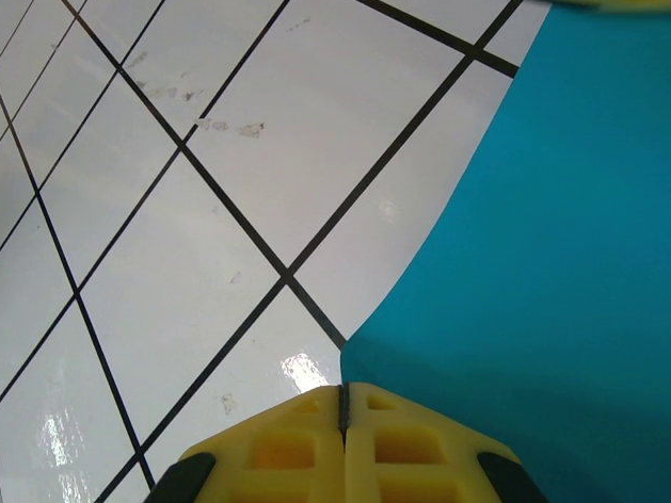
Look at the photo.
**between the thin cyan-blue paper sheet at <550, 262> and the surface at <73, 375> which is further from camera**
surface at <73, 375>

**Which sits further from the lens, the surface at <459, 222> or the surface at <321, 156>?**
surface at <321, 156>

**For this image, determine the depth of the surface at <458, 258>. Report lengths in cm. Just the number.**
11.9

